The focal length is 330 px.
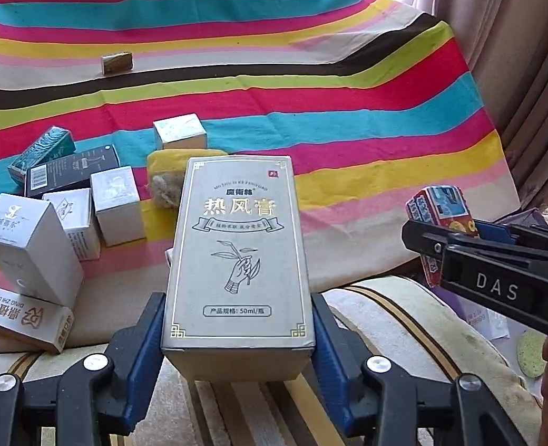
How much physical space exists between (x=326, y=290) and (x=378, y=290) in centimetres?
4.4

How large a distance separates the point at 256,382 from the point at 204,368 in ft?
0.133

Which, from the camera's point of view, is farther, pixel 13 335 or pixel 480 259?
pixel 13 335

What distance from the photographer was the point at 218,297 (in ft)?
0.342

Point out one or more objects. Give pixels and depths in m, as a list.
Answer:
- tall beige carton [239, 257]: 0.113 m
- teal box [41, 154]: 0.240 m
- small silver box [180, 131]: 0.281 m
- white box [28, 249]: 0.132 m
- black box [73, 172]: 0.220 m

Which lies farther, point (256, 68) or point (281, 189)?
point (256, 68)

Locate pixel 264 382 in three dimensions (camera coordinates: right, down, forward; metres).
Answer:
(-0.003, 0.074, 0.139)

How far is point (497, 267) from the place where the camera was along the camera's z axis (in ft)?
0.323

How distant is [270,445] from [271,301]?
62mm

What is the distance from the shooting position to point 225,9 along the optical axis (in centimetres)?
54.1

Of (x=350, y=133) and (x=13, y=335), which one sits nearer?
(x=13, y=335)

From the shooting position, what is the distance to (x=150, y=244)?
0.242 meters

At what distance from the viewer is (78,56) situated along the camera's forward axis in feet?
1.340

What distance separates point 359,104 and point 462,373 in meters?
0.406

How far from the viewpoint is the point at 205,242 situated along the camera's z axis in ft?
0.376

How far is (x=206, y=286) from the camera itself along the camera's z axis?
4.17 inches

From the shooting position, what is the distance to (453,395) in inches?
2.65

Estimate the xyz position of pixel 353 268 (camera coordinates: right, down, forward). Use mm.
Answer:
(67, 38, 268)
